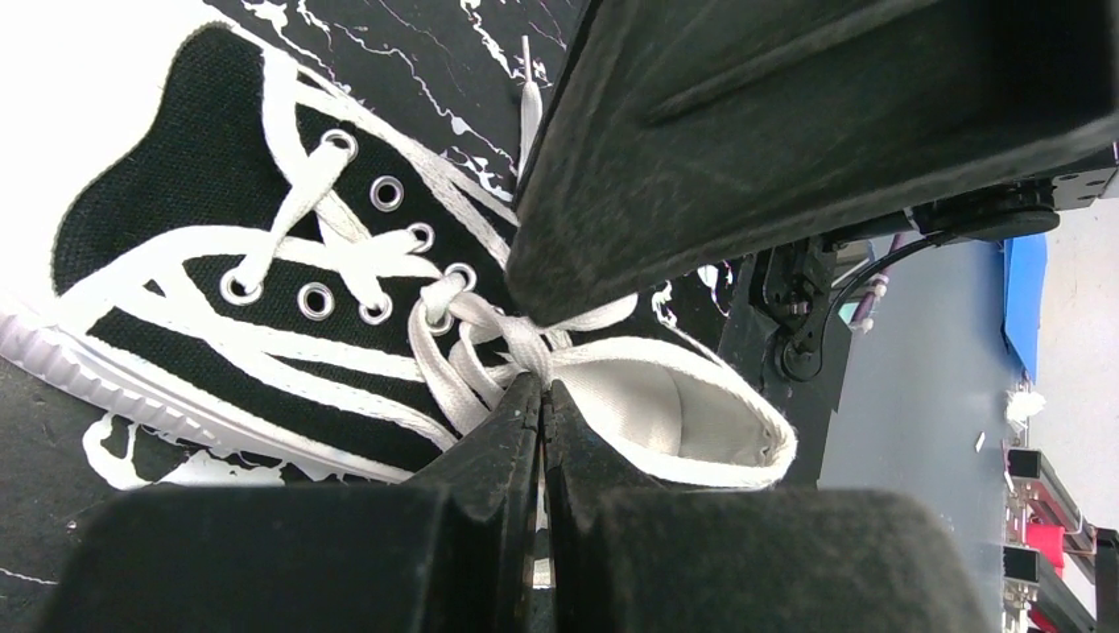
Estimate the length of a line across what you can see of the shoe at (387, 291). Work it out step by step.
Real size ≈ 8.4 cm
Edges: (284, 459), (461, 173)
Apparent size = √((461 - 284)² + (459 - 173)²) = 336 px
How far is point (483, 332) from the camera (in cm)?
14.3
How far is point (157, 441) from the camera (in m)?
0.147
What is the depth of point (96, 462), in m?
0.139
